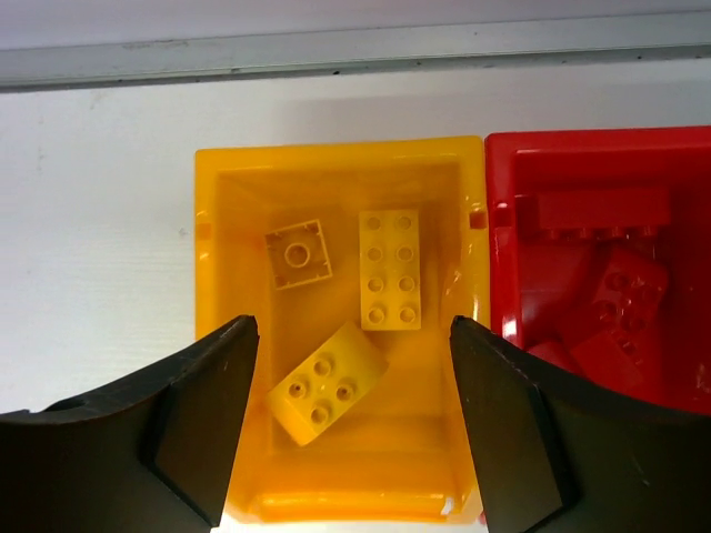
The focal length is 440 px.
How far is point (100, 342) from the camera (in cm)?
26.2
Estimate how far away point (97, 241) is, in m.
0.266
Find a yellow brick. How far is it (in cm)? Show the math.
Position in the image: (300, 261)
Edge pixels: (290, 226), (304, 284)
Span in pixels = √((304 − 290)² + (284 − 226)²) = 60 px
Actual span ≈ 3.2 cm
Distance from the camera = focal length × actual span ÷ span in pixels = 440 × 3.2 ÷ 60 = 23.5 cm
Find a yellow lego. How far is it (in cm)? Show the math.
Position in the image: (347, 366)
Edge pixels: (282, 424), (371, 344)
Span in pixels = √((371 − 282)² + (424 − 344)²) = 120 px
Actual span ≈ 5.9 cm
Distance from the camera = focal length × actual span ÷ span in pixels = 440 × 5.9 ÷ 120 = 21.6 cm
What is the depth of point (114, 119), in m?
0.270
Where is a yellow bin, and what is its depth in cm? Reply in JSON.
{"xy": [393, 460], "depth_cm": 23.2}
